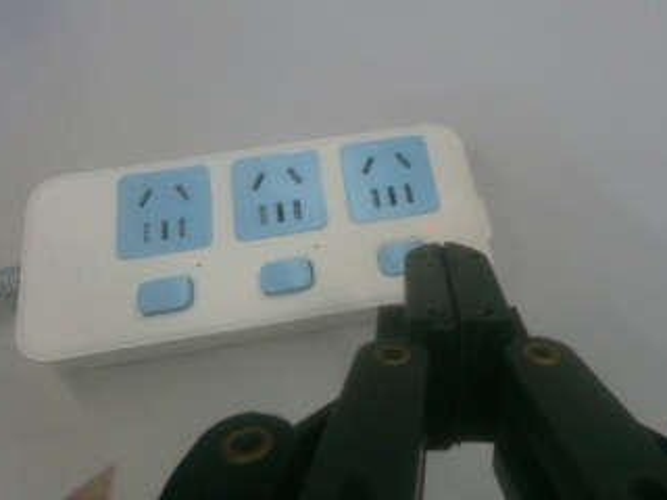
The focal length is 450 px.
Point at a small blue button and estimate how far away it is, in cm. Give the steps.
Position in the image: (167, 292)
Edge pixels: (139, 300), (192, 291)
Span in pixels = sqrt((192 - 139)^2 + (300 - 291)^2) = 54 px
True span: about 1.8 cm
Depth = focal length * true span / span in pixels = 450 * 1.8 / 54 = 15.0 cm
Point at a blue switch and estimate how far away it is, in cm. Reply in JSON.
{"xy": [390, 255], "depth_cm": 16.4}
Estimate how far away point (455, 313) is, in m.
0.084
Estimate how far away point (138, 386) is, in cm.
17.4
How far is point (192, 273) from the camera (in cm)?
15.9
